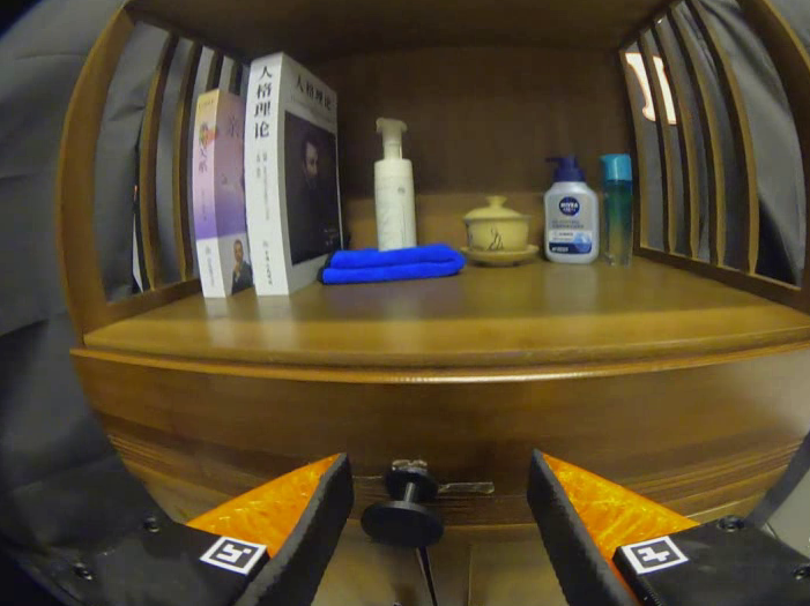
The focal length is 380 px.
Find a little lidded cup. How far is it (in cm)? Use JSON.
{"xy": [497, 227], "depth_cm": 36.8}
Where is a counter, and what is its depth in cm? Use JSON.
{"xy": [462, 326], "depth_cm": 20.0}
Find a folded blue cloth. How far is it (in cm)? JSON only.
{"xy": [391, 259], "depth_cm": 34.0}
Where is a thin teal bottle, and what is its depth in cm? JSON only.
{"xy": [616, 204], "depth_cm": 36.2}
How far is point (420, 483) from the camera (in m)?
0.16
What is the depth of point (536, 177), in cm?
45.8
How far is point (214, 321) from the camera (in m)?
0.23
